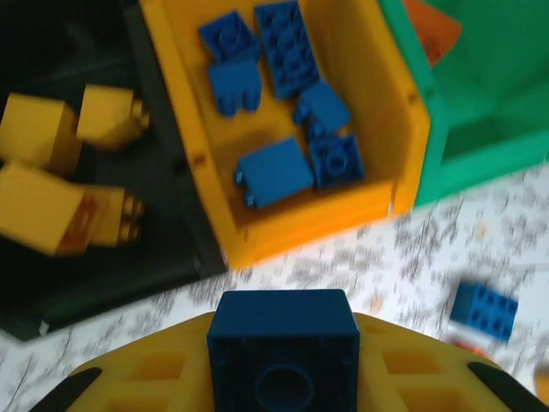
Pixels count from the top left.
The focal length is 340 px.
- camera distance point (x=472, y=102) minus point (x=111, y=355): 19.1 cm
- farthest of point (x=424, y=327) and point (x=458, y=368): point (x=424, y=327)
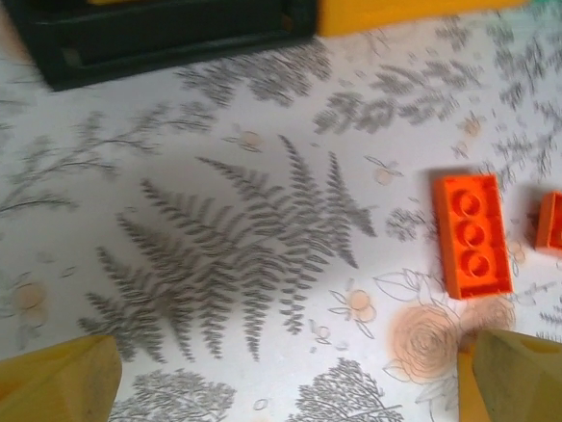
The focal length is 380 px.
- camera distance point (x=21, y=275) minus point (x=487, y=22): -5.3 cm
